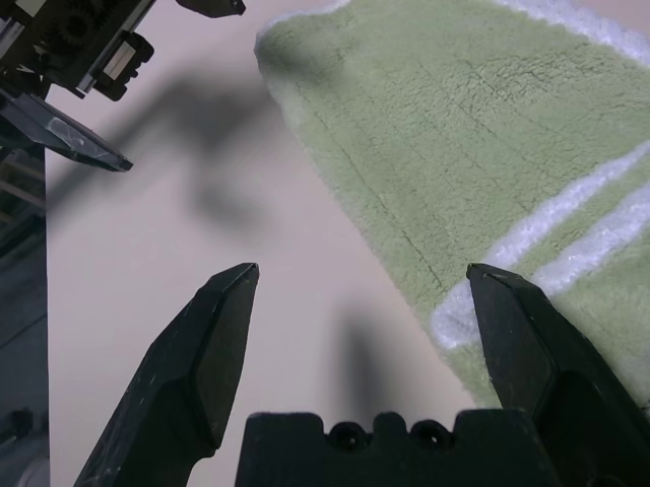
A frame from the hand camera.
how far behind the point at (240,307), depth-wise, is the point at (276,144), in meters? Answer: Around 0.133 m.
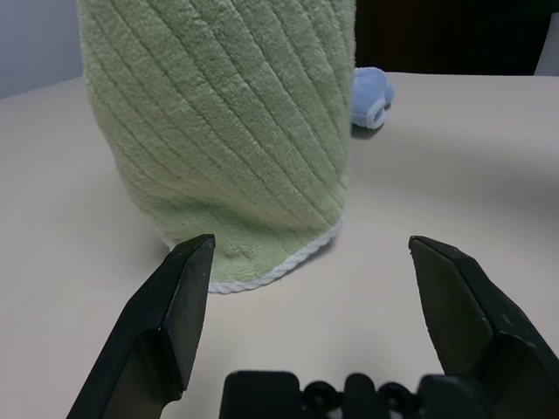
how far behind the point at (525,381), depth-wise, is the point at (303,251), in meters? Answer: Around 0.178 m.
